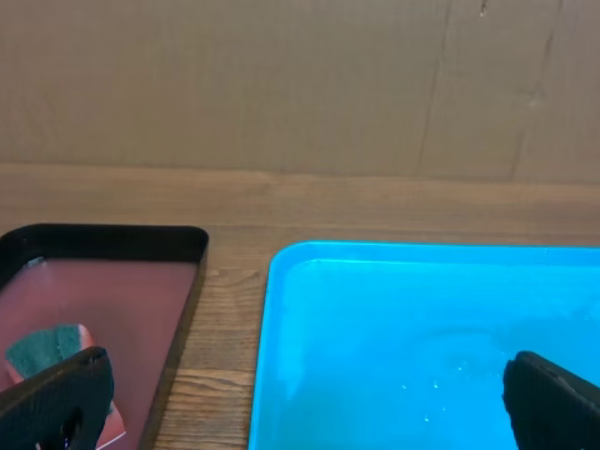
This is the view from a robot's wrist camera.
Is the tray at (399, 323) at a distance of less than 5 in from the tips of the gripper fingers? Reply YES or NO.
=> NO
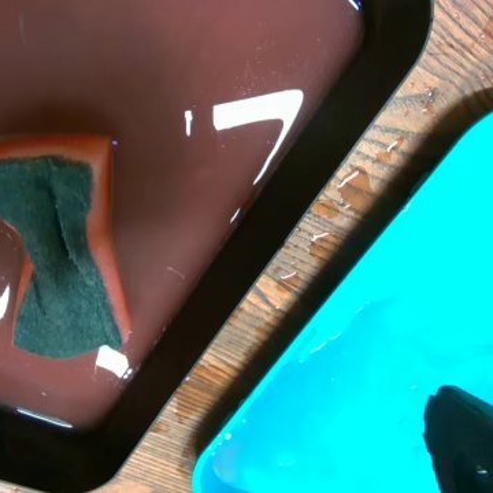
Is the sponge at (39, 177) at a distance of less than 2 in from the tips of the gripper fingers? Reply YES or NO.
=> NO
